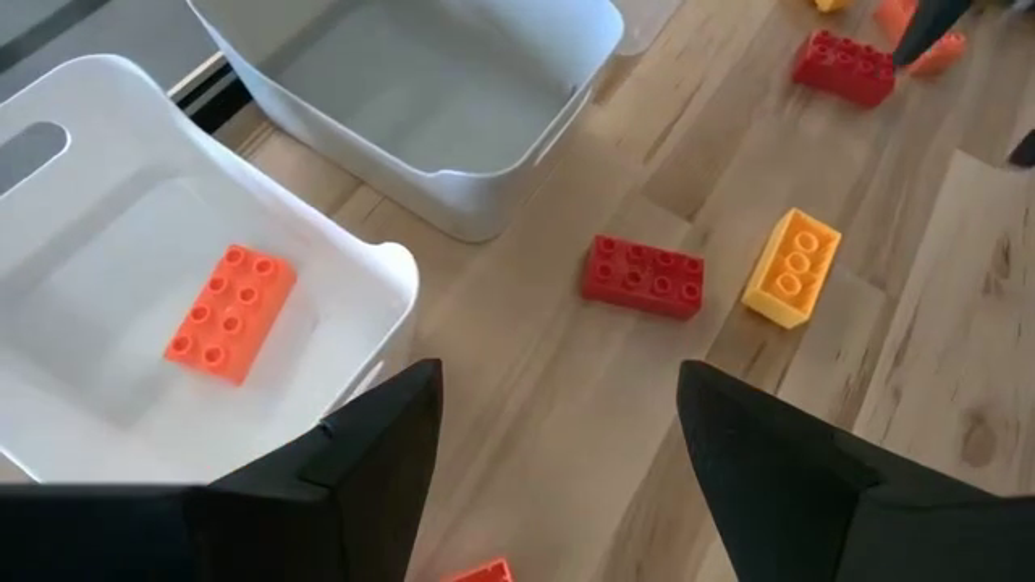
To slide the orange block at (935,65) away from the orange-red studded block at (232,316), which way should I push it, right or left, from the camera's view?
right

If something were placed exactly halfway between the orange block at (935,65) and the orange-red studded block at (232,316), would it appear to the left of the orange block at (935,65)?
yes

If pixels are streamed from the bottom row upward, does the orange-red studded block at (232,316) arrive before the orange block at (935,65)?
yes

